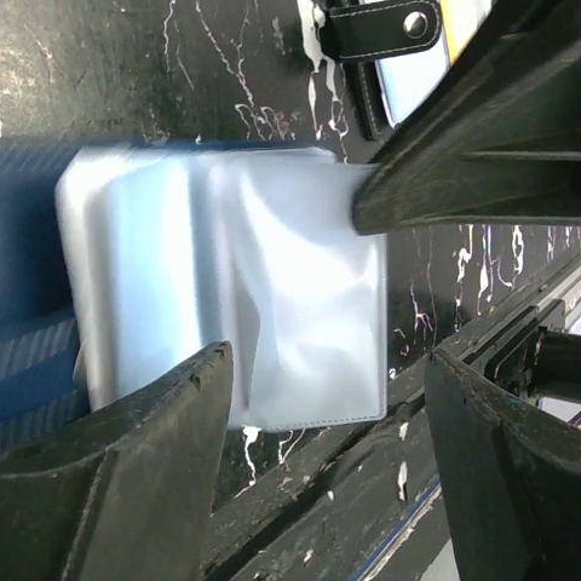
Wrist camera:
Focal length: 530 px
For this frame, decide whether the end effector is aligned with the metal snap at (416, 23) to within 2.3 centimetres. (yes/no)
No

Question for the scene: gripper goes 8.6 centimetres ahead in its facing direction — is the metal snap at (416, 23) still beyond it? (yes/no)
Yes

